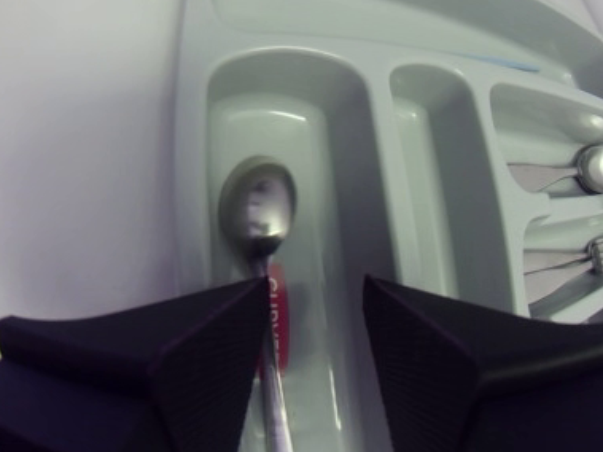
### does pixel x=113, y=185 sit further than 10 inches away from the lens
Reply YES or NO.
NO.

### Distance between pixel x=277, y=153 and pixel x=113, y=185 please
Roughly 2.7 inches.

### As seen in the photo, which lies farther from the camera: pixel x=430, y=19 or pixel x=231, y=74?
Pixel x=430, y=19.

